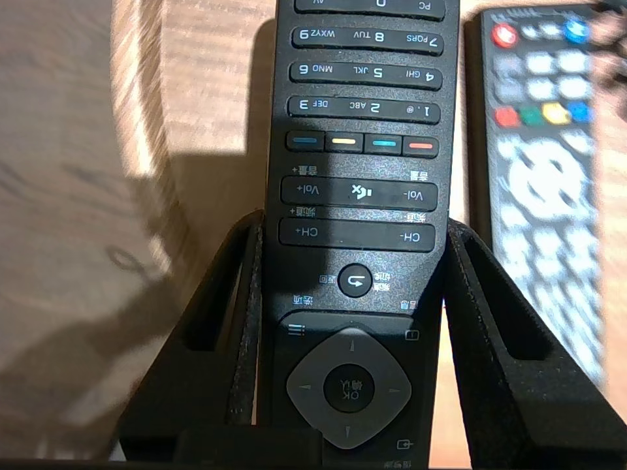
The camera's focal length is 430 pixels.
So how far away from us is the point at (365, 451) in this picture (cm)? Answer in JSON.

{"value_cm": 9}

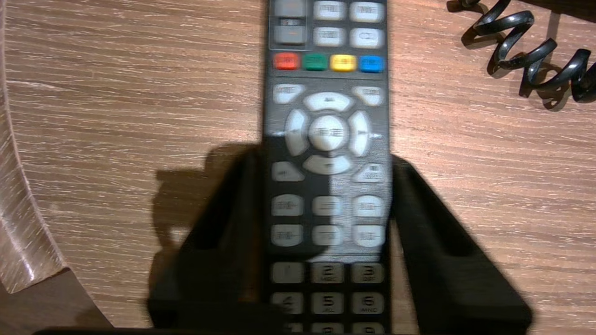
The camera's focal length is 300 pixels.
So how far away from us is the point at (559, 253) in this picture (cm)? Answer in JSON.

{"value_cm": 14}

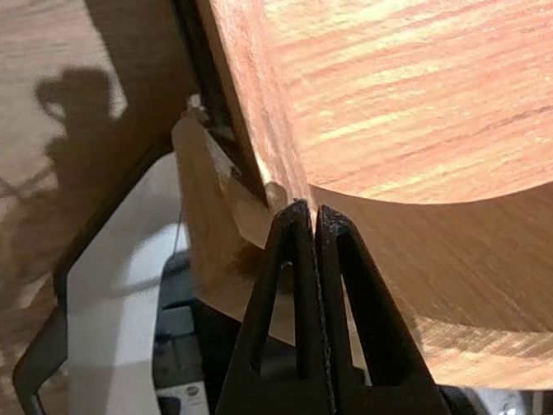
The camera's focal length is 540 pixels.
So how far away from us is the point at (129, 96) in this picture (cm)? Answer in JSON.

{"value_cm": 67}

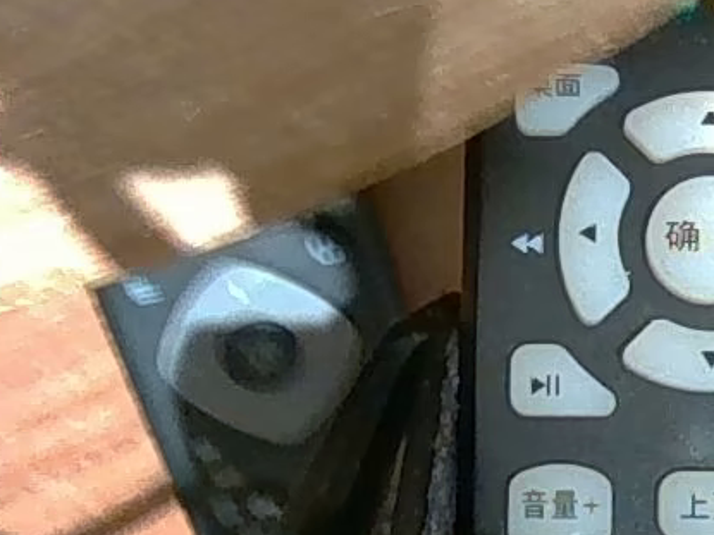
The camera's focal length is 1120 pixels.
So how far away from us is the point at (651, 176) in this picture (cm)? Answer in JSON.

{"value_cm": 9}

